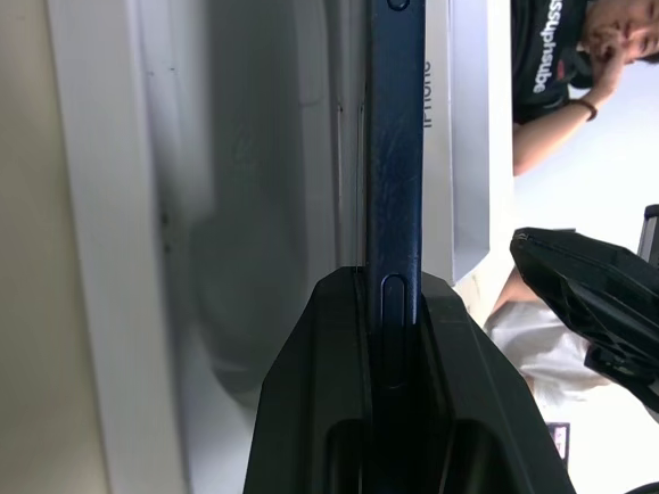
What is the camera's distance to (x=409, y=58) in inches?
2.96

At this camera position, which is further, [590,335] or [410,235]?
[590,335]

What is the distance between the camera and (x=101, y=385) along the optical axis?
0.298 feet

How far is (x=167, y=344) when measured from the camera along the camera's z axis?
0.303ft

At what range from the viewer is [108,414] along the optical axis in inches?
3.71

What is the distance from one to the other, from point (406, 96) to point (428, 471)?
59 mm

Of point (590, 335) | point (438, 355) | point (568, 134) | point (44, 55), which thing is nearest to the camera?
point (438, 355)

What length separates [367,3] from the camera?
7.4 centimetres

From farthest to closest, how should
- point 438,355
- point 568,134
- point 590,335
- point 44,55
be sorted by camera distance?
point 568,134, point 590,335, point 44,55, point 438,355

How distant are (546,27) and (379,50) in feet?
3.441

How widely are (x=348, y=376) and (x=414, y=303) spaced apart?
0.016 m

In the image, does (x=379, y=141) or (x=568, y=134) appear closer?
(x=379, y=141)

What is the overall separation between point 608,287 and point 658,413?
0.053 m

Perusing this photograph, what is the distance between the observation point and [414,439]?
0.070 metres

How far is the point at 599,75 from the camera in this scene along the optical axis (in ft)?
3.055

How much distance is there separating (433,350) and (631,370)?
127mm

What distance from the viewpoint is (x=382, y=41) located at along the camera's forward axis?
0.074 metres

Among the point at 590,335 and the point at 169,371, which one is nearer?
the point at 169,371

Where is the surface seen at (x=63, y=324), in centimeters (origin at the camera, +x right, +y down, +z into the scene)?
(-5.6, 1.6, 9.4)

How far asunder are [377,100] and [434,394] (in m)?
0.046

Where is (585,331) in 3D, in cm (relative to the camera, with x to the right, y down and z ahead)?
(8.4, 2.8, 14.6)

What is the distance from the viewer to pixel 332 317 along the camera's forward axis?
0.241 feet

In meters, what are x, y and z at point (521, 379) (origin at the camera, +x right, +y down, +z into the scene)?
(0.030, 0.021, 0.070)
